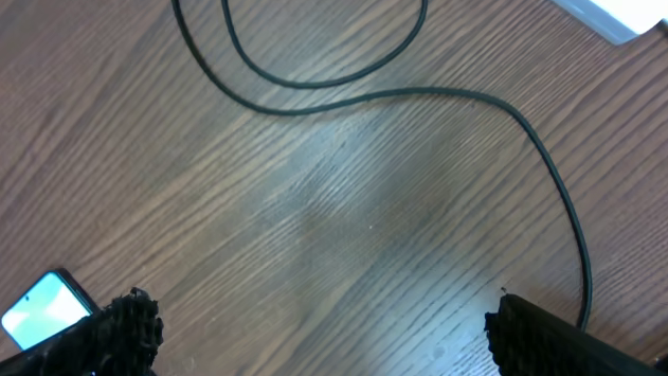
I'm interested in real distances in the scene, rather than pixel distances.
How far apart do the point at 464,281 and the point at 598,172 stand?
5.36 inches

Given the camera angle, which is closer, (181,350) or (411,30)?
(411,30)

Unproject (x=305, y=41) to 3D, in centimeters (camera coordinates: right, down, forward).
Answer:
(-2.4, -12.1, 28.4)

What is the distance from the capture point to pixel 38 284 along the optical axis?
29.9cm

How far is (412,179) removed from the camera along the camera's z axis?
282mm

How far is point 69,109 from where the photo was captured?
30.1 cm

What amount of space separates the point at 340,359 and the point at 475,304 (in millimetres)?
122

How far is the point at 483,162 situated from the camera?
27.7cm

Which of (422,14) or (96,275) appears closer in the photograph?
(422,14)

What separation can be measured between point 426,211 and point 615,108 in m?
0.167

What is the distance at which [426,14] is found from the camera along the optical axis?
276 mm

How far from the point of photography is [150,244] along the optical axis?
0.983ft

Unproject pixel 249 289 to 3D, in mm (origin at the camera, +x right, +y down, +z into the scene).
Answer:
(-73, 87, 295)

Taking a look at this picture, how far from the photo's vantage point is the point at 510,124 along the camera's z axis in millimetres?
275

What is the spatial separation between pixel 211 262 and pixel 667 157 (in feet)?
1.236

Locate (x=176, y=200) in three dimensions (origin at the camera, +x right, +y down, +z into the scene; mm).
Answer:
(-137, 11, 297)

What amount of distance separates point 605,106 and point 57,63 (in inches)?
18.19

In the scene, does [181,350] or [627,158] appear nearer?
[627,158]

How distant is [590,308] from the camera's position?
272 millimetres

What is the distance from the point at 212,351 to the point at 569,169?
0.334 m

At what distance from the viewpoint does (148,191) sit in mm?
298
